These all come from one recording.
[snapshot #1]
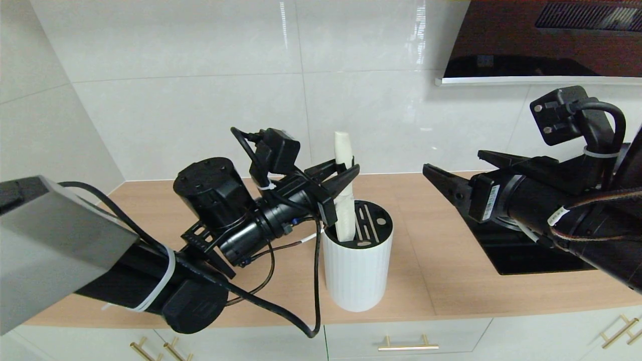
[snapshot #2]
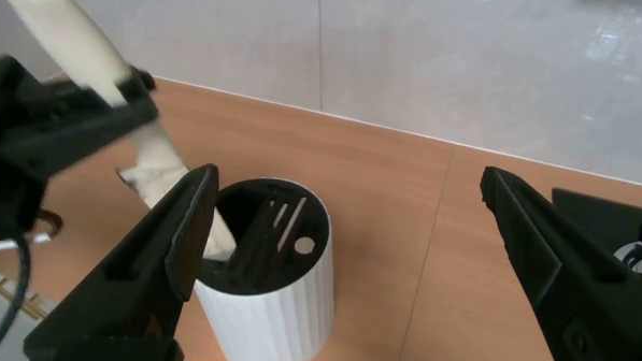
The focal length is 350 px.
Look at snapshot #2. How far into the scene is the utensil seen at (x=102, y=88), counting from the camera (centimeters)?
20.5

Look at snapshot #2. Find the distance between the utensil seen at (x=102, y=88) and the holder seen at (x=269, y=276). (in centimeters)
19.6

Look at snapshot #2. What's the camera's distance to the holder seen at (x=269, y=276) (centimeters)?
31.4

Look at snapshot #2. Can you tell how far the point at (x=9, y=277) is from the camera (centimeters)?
56.0

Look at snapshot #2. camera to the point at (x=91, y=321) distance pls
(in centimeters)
6.6

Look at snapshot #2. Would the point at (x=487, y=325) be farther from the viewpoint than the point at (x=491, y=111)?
No

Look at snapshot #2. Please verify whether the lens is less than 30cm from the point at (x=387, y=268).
No

